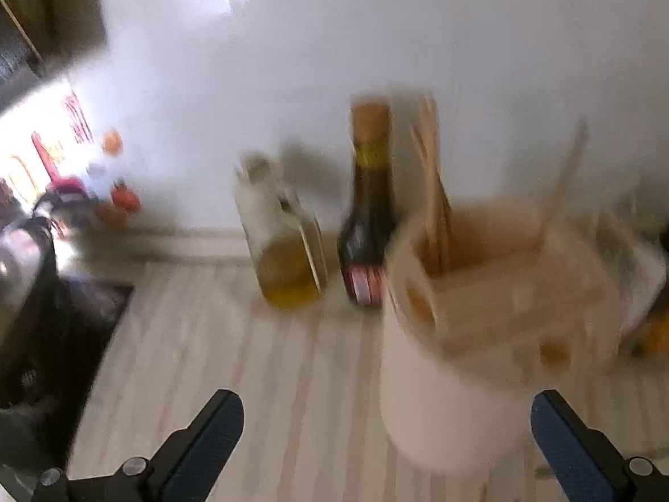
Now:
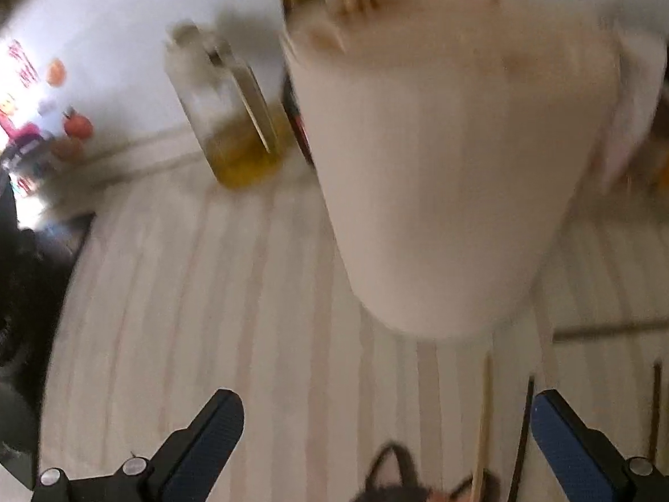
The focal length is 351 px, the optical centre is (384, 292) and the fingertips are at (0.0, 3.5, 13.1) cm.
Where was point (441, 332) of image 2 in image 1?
[451, 467]
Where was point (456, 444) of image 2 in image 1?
out of view
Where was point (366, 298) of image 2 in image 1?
[395, 436]
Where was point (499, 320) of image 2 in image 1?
[496, 458]
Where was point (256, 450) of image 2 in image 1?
out of view
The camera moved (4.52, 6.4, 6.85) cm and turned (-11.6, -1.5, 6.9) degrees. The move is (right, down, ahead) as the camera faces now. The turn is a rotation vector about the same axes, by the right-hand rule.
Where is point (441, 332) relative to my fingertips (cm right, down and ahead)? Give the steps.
Match in image 1: (451, 467)
Lens distortion: too large to triangulate
Depth ≈ 24.1 cm
Right of the camera = (x - centre x) * depth / focal length = (441 - 384) * 24.1 / 351 = 3.9 cm
Down from the camera = (y - centre y) * depth / focal length = (332 - 292) * 24.1 / 351 = 2.7 cm
From the fingertips = (right, down, depth) - fingertips = (3.9, 2.7, 24.1) - (0.0, 3.5, 13.1) = (3.9, -0.8, 11.0) cm
Between the fingers? no
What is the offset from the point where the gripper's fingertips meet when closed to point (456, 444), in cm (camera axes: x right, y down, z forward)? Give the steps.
Match in image 1: out of view, so can't triangulate
Depth ≈ 22.6 cm
Right of the camera ≈ 5.1 cm
Down from the camera ≈ 10.7 cm
From the fingertips = (right, down, depth) - fingertips = (5.1, 10.7, 22.6) - (0.0, 3.5, 13.1) = (5.1, 7.2, 9.5) cm
Between the fingers? no
